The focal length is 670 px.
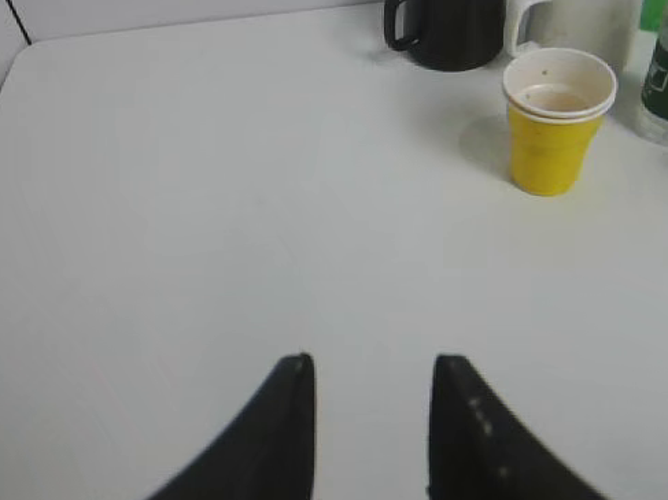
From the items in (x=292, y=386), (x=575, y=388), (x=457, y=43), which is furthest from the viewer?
(x=457, y=43)

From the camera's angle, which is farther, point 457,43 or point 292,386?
point 457,43

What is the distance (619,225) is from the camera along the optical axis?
45.5 centimetres

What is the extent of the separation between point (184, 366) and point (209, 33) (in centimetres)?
37.9

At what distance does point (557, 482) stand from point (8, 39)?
0.697 meters

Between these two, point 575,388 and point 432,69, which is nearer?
point 575,388

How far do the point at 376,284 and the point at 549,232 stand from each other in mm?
125

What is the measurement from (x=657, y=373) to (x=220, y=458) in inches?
14.07

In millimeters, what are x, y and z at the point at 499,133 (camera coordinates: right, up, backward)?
(132, 93, -529)

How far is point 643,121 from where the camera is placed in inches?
19.95

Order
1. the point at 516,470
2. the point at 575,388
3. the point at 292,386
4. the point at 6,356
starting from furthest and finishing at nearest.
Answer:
the point at 6,356, the point at 575,388, the point at 292,386, the point at 516,470

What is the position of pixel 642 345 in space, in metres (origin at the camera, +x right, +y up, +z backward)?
(0.180, -0.056, -0.393)

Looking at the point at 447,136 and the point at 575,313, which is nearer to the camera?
the point at 575,313

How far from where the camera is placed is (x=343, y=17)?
2.178ft

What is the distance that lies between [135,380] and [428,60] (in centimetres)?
36.5

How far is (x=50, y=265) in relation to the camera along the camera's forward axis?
1.566 feet

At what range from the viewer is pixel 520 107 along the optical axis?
16.93 inches

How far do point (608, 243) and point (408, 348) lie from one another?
15.8 centimetres

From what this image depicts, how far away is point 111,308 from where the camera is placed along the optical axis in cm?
44.6

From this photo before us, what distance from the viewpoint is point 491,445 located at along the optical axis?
87 millimetres

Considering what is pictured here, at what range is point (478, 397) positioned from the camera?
100 mm

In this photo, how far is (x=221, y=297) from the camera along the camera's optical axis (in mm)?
444

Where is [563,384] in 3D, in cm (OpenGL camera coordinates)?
(12.9, -7.6, -38.2)
